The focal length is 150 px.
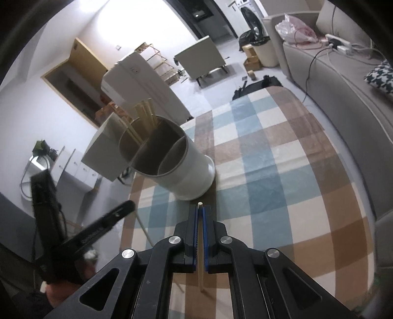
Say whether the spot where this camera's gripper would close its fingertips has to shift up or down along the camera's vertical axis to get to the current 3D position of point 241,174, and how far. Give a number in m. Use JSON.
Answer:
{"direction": "up", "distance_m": 0.028}

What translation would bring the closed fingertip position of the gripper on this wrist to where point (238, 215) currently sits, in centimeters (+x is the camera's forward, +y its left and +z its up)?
(12.4, -6.5, -4.2)

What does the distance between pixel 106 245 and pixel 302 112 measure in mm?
1456

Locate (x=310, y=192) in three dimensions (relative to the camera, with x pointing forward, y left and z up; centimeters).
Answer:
(20.1, -18.0, -3.5)

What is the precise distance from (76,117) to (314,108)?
3068 millimetres

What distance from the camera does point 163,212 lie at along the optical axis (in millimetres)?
354

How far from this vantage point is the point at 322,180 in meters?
0.195

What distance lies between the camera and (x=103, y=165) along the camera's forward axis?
1.075 m

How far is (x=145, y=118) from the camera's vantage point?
10.53 inches

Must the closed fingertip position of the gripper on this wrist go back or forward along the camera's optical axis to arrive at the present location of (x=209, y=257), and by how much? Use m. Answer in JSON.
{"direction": "back", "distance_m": 0.064}

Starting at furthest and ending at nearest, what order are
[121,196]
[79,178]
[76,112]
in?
[76,112], [79,178], [121,196]

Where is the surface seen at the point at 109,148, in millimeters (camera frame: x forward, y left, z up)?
(988, 696, 170)

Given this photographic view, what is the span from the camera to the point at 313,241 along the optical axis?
0.523 ft

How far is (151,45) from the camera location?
176.4cm

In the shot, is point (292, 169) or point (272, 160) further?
point (272, 160)

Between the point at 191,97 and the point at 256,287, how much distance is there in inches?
67.74

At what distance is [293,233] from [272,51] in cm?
145.4

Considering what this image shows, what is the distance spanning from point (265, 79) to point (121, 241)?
1.148m

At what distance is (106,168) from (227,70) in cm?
166.2

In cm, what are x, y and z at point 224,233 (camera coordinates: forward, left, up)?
(8.3, -1.4, -3.7)

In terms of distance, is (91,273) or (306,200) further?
(306,200)

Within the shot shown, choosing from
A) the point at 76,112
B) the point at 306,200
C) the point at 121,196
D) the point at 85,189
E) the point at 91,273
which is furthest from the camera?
the point at 76,112

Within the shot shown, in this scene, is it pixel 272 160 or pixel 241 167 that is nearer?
pixel 272 160

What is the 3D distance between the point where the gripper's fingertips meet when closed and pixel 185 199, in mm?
192

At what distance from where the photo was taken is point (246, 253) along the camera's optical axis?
0.201 feet

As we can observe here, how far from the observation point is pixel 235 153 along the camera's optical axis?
331 millimetres

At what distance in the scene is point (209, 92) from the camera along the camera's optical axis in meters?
1.370
